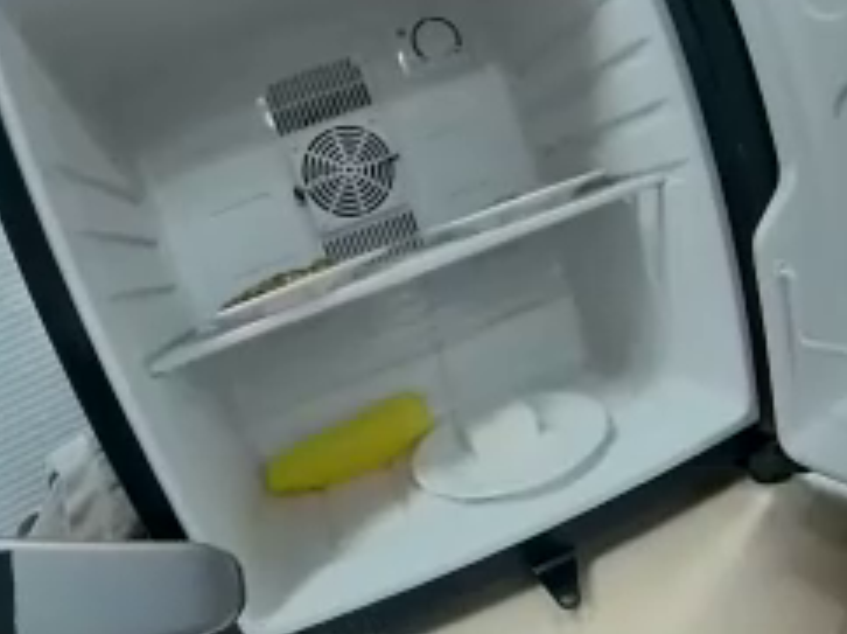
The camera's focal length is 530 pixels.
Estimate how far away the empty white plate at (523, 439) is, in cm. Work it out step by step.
True span ≈ 15.2 cm
Edge pixels: (423, 489), (611, 414)
Span in pixels = √((611 - 423)² + (489 - 414)²) = 202 px
Distance = focal length × true span / span in pixels = 530 × 15.2 / 202 = 39.9 cm
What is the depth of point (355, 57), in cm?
42.1
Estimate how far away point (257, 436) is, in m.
0.481
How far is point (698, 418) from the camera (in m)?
0.332
